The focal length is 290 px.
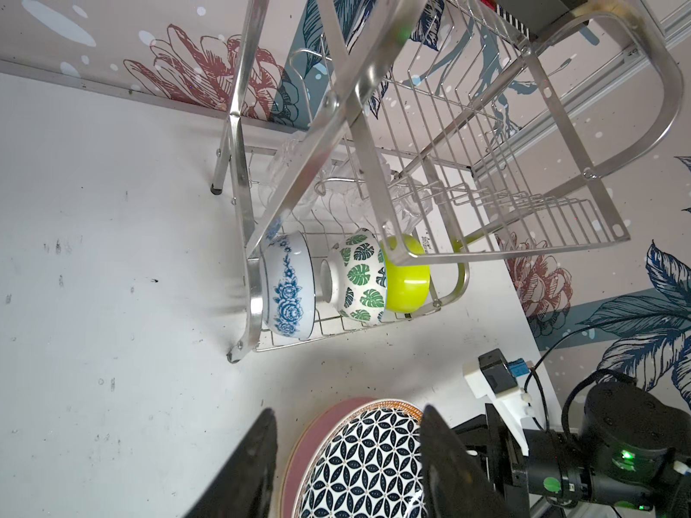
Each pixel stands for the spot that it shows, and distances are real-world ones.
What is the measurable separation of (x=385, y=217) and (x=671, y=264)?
763 millimetres

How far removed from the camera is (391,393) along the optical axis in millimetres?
469

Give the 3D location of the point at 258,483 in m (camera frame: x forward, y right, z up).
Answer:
(0.075, -0.022, -0.053)

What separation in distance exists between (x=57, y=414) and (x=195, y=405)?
11.8cm

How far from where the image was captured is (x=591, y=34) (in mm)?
550

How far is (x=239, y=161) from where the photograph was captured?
0.299m

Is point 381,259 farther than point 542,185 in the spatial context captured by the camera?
No

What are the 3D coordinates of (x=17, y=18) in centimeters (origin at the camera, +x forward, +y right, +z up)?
(34.3, -39.2, 26.8)

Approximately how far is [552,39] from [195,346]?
533 mm

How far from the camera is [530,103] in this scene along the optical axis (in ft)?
2.285

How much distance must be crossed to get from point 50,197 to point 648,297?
1.007 meters

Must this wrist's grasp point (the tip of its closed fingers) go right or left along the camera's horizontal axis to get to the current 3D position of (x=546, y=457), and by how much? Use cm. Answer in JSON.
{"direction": "right", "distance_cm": 19.7}

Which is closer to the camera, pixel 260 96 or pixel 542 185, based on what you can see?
pixel 260 96

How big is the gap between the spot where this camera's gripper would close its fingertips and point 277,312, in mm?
209

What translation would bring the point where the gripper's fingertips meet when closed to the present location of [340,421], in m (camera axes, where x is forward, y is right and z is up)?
(0.255, -0.006, -0.131)

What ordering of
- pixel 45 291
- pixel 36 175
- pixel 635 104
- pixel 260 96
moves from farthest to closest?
pixel 635 104
pixel 260 96
pixel 36 175
pixel 45 291

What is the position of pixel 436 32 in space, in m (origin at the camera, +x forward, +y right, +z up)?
(0.490, 0.156, 0.364)

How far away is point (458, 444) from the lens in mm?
77

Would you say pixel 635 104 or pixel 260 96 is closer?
pixel 260 96

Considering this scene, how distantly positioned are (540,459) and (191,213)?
48.8 centimetres

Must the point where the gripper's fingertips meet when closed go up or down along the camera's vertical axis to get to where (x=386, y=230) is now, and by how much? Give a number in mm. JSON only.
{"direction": "up", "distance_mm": 60}

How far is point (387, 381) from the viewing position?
47.2 centimetres

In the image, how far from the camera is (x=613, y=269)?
0.644 meters

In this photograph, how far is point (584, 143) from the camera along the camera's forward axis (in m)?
0.679

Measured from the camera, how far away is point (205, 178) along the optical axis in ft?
1.429

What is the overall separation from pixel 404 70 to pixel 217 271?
47.6cm

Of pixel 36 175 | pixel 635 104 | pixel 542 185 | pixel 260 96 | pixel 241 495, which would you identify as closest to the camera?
pixel 241 495
